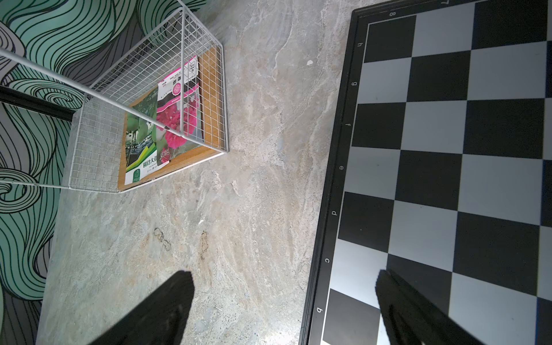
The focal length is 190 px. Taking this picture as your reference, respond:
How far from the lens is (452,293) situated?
0.443 feet

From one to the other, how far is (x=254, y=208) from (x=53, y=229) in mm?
724

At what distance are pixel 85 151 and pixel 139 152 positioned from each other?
32.8cm

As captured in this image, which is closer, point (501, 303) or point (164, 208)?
point (501, 303)

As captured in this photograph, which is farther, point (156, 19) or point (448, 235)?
point (156, 19)

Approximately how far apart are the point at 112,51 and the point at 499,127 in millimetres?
753

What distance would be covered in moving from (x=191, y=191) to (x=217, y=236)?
94mm

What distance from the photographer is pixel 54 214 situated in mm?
594

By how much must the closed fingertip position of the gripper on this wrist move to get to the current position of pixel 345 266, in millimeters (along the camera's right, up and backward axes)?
(56, -27, -72)

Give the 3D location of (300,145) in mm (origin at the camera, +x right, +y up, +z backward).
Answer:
(27, 30, -251)

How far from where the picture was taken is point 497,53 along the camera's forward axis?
0.15 meters

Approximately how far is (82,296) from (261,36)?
0.63 m

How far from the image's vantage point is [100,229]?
44.7cm

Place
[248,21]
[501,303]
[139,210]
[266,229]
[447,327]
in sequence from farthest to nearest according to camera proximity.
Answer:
[139,210]
[248,21]
[266,229]
[501,303]
[447,327]

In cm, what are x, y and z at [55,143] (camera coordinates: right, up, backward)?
(-74.3, 8.0, -63.9)

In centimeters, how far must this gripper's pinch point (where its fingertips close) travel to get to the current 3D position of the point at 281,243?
14.4

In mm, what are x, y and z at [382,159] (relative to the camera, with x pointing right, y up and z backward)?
(90, 8, -171)

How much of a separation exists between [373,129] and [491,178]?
0.284 ft

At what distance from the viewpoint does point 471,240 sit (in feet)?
0.45

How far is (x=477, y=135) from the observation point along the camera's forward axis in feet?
0.47

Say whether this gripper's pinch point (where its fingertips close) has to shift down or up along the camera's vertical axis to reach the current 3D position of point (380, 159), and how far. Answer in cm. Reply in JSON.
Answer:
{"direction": "up", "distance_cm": 5.9}

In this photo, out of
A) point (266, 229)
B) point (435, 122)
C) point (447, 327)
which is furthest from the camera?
point (266, 229)

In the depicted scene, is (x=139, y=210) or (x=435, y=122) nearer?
(x=435, y=122)

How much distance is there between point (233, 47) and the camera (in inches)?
13.50

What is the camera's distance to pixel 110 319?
1.199 feet

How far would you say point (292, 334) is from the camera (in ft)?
0.70

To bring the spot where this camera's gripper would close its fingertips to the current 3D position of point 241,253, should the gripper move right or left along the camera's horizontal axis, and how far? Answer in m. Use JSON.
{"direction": "left", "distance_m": 0.052}
